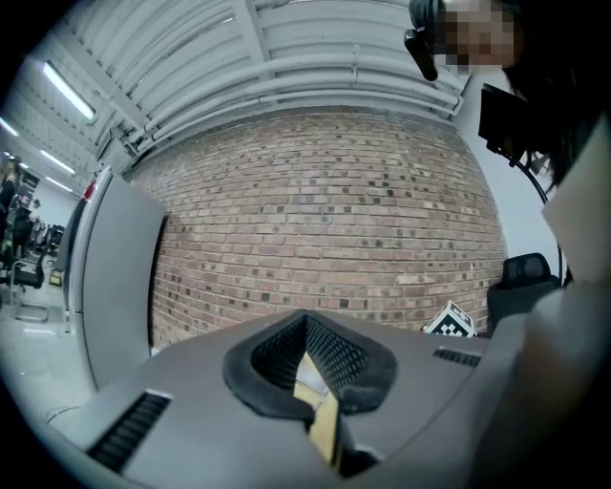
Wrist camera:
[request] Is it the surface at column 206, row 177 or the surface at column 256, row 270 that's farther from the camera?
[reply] The surface at column 206, row 177
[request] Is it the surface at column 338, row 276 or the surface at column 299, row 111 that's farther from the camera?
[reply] The surface at column 299, row 111
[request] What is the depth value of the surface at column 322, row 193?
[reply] ~783 mm
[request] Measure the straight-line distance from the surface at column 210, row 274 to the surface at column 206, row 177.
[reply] ~777 mm
